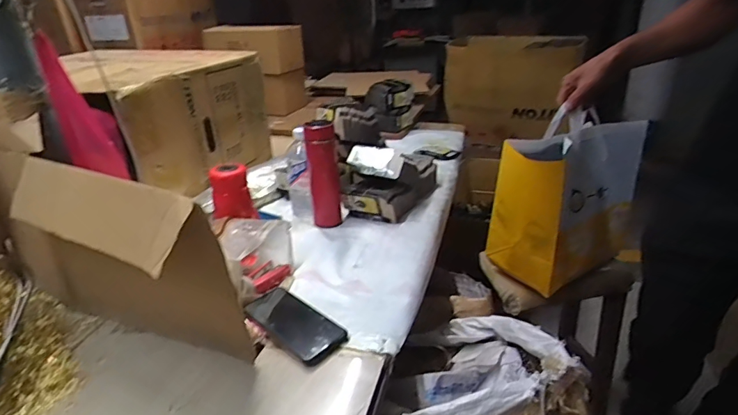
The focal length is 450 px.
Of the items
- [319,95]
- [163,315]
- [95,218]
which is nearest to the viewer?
[95,218]

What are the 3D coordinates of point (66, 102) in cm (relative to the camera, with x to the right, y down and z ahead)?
(-50.2, -17.5, 75.1)

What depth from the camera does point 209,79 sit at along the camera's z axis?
1.072 meters

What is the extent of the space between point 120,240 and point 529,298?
0.884 m

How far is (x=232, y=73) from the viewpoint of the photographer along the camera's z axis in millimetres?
1146

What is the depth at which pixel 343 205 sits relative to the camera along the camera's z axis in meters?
1.029

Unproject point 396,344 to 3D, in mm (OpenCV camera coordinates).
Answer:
(39, 192, 636)

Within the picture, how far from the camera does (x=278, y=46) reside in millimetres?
1678

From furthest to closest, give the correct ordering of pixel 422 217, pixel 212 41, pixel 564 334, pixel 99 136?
pixel 212 41, pixel 564 334, pixel 422 217, pixel 99 136

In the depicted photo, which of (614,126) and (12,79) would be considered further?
(614,126)

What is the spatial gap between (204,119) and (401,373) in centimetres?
72.9

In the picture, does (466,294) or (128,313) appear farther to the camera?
(466,294)

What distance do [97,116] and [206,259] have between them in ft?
1.482

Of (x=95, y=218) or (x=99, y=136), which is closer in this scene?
(x=95, y=218)

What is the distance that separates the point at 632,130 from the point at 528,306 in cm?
46.4

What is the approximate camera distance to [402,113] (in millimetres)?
1566

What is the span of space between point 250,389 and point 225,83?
0.803 metres

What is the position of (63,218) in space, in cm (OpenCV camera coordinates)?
(-38.5, 1.4, 56.9)

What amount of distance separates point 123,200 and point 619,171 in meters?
1.026

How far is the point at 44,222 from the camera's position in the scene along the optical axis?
0.592m

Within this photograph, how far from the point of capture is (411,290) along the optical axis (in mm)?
750

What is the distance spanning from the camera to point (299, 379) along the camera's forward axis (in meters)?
0.582

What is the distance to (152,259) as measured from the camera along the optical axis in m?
0.502
